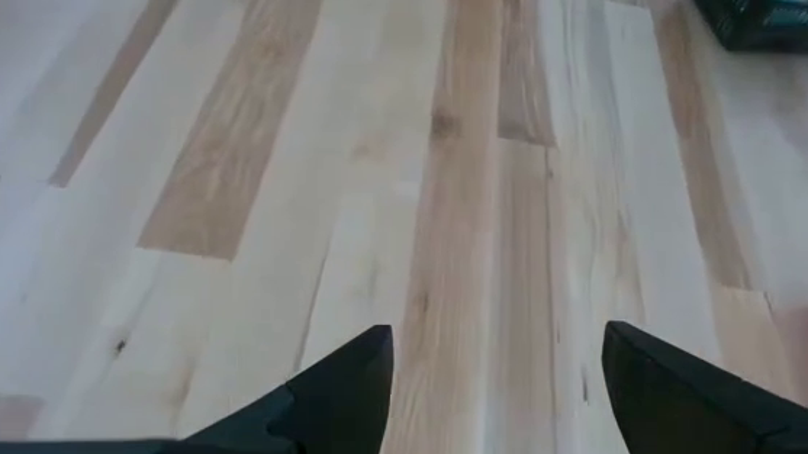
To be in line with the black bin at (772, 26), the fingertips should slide 0.25 meters right.
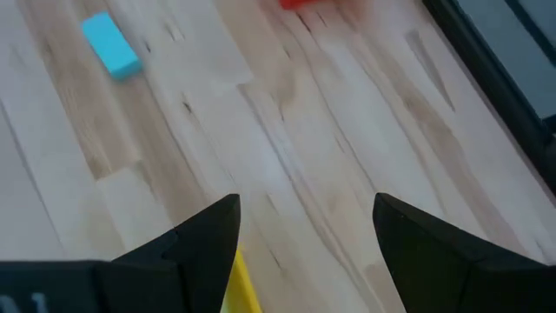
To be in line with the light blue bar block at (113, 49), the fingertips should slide 0.17 meters left.
